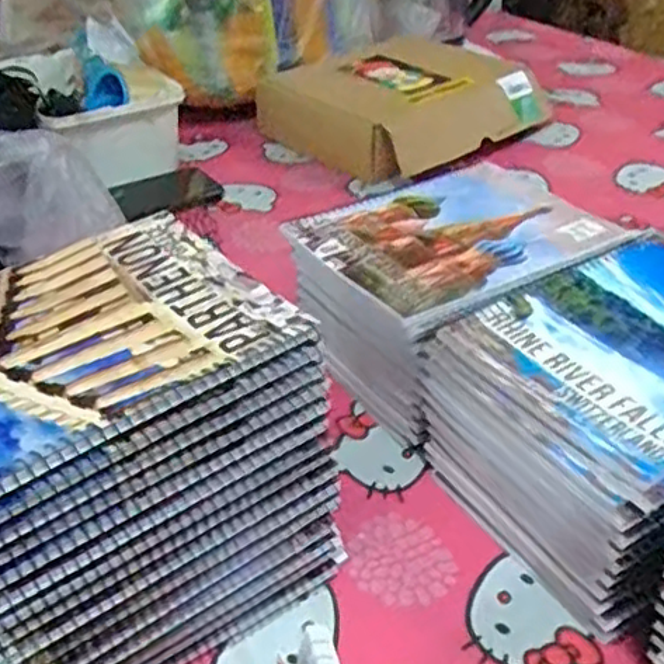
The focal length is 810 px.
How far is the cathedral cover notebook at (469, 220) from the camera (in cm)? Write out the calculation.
Opposite edges: (334, 313), (619, 226)
Real size ~ 21.3 cm
Size in the image = sqrt((619 - 334)**2 + (313 - 226)**2) = 298 px
Distance = focal length * real size / size in the image = 810 * 21.3 / 298 = 57.9 cm
